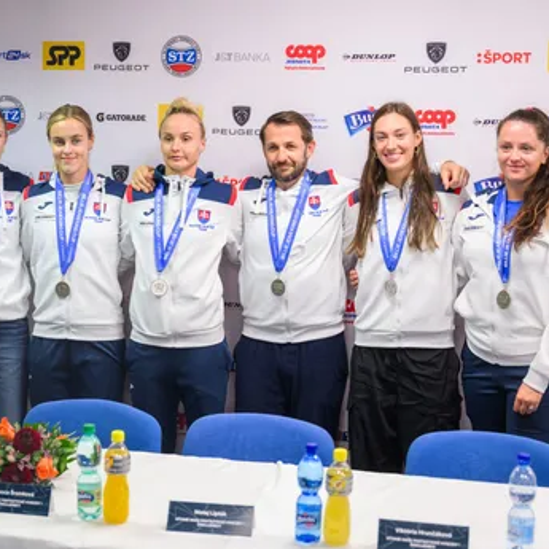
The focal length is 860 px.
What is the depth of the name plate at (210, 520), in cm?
209.2
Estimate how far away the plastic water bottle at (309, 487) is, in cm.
203.9
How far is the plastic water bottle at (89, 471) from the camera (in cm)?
214.1
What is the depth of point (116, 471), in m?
2.12
